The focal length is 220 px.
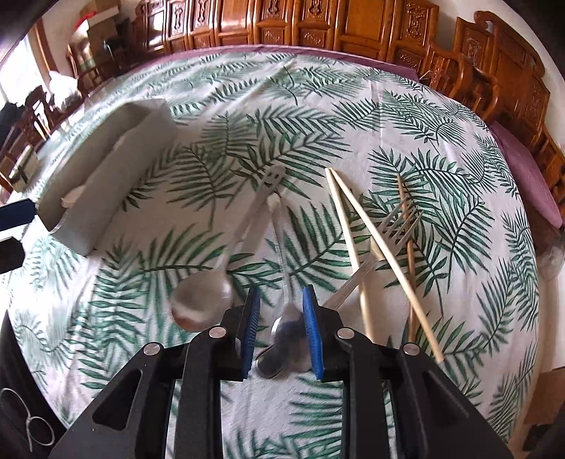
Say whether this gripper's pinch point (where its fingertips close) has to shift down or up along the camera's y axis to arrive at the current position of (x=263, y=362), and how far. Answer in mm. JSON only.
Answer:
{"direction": "down", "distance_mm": 44}

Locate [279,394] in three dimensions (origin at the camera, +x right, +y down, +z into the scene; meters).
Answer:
(-0.001, 0.102, 0.116)

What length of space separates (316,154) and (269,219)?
91mm

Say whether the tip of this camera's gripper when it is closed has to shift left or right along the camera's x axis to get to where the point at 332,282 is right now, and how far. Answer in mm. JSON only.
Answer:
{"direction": "right", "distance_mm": 36}

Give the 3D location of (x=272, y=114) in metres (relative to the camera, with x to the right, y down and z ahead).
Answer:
(-0.011, -0.160, 0.249)

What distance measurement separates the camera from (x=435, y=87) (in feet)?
1.601

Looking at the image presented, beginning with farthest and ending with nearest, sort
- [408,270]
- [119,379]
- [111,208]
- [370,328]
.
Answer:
[111,208] > [408,270] > [370,328] > [119,379]

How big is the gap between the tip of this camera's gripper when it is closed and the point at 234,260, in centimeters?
5.2

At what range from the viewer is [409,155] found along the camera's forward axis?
0.695 ft

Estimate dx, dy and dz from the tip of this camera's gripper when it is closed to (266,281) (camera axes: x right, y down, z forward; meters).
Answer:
(-0.012, -0.006, 0.023)

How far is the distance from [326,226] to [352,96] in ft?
0.822

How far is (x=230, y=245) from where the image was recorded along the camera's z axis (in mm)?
166

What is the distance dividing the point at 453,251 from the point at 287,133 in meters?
0.214

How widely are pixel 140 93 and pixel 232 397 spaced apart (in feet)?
1.963

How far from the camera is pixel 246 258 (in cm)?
16.1

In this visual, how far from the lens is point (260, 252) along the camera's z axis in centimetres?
16.3

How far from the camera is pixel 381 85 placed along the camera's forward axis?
0.309 metres

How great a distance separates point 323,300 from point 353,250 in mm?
44

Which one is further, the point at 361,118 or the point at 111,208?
the point at 361,118

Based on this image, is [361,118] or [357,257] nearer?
[357,257]

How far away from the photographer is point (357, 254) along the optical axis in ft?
0.510

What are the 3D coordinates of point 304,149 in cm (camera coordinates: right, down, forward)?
(2.4, -9.3, 21.4)

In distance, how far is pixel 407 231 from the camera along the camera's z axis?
0.542 ft

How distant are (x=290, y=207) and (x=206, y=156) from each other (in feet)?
0.375

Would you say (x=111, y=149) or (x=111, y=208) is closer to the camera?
(x=111, y=208)

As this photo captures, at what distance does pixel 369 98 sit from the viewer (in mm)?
276

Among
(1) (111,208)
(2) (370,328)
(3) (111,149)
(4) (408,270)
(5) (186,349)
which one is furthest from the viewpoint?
(3) (111,149)
